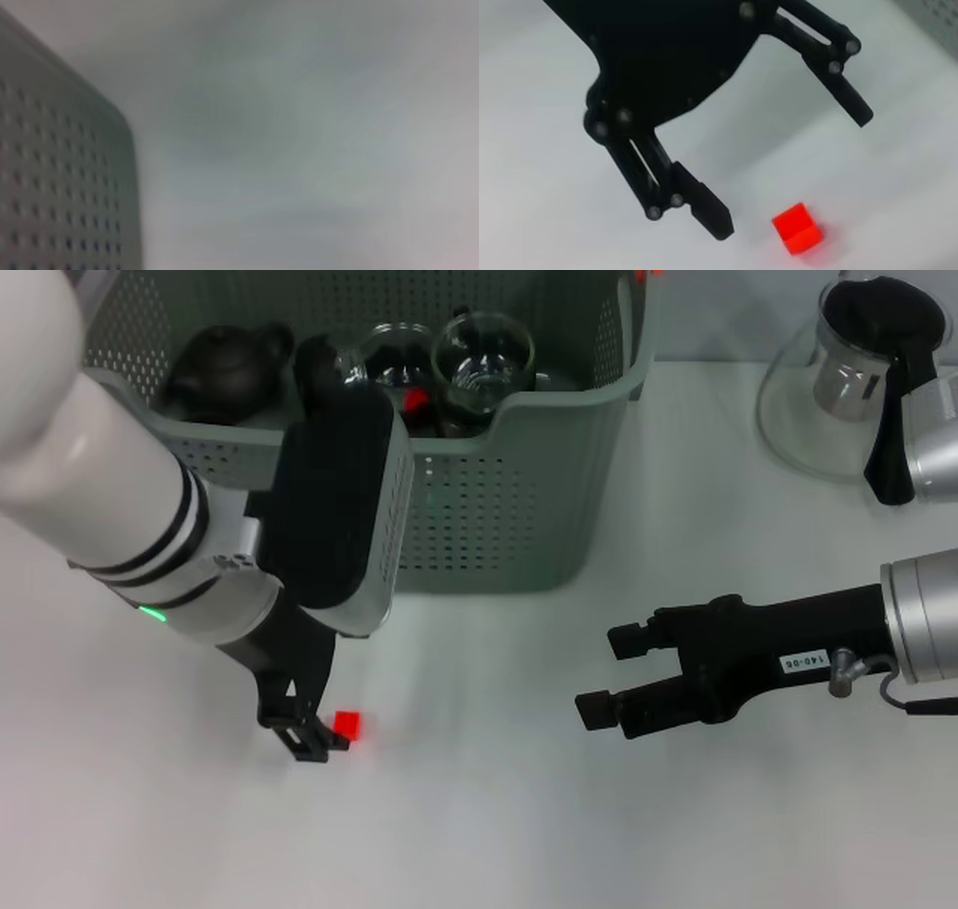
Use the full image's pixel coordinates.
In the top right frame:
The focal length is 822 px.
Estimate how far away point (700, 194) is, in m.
0.316
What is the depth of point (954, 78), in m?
0.381
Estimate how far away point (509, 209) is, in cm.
45.9
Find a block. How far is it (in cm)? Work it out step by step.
Pixel: (798, 229)
Edges: (787, 210), (810, 250)
Size in pixels = √((810 − 787)² + (250 − 210)²) = 46 px
Physical size ≈ 1.9 cm
Depth = focal length × physical size / size in pixels = 822 × 1.9 / 46 = 34.0 cm
